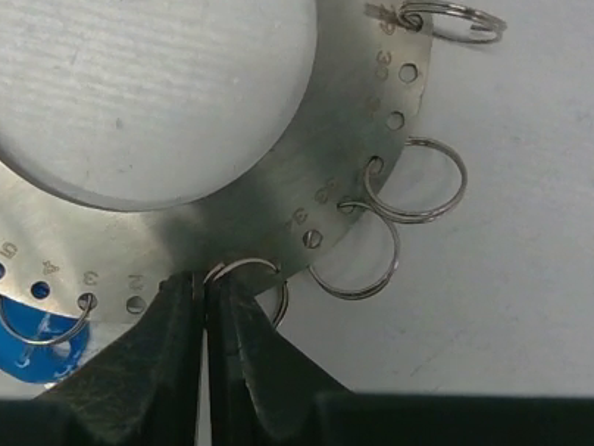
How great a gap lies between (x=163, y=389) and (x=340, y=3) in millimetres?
102

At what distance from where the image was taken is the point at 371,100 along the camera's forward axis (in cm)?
15.4

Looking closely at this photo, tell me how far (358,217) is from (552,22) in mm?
65

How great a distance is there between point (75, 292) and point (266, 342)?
2.68 inches

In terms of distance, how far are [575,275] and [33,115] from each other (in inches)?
5.50

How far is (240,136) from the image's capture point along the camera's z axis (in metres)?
0.15

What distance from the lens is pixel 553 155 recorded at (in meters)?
0.16

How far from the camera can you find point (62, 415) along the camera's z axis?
0.125 feet

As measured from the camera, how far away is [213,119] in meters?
0.15

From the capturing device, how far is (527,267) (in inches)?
6.58

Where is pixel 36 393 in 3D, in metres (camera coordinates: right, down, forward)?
(-0.066, 0.043, 0.155)

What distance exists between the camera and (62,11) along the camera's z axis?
0.471 feet

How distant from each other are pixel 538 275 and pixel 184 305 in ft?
0.30

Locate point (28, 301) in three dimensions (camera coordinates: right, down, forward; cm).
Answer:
(-6.5, 1.9, 14.8)

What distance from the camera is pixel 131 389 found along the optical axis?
3.15 inches

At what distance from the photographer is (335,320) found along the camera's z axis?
0.534 ft

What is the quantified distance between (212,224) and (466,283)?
0.07 metres

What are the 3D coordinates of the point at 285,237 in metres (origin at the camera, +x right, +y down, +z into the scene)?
(-0.003, 0.003, 0.155)
